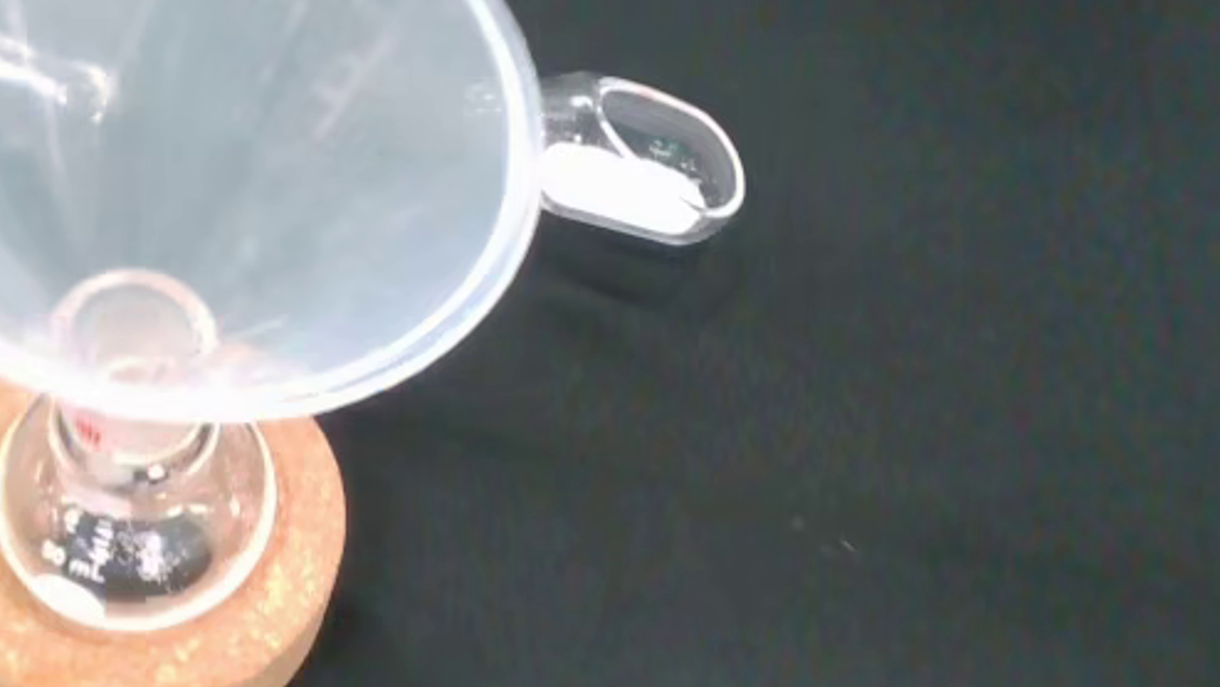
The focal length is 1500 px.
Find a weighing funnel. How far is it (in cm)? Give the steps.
Position in the image: (645, 154)
Opposite edges: (617, 233), (657, 91)
Apparent span = sqrt((657 - 617)**2 + (233 - 91)**2) = 148 px
Physical span ~ 3.9 cm
Depth = focal length * physical span / apparent span = 1500 * 3.9 / 148 = 39.5 cm
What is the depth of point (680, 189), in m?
0.384
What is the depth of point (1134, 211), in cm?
43.7
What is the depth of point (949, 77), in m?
0.443
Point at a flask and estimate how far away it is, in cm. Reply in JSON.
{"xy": [134, 527], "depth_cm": 26.3}
